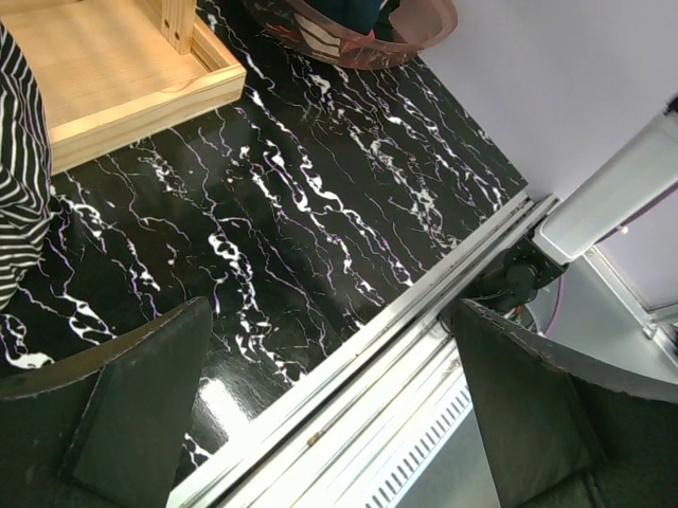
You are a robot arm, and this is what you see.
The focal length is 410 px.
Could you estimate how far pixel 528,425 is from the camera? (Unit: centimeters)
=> 9.5
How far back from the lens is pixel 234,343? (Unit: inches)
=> 18.0
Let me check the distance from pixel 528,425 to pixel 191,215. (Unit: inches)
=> 18.6
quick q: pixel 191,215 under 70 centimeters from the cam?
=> yep
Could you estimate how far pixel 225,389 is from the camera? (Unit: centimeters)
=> 43.5
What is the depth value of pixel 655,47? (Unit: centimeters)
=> 59.8
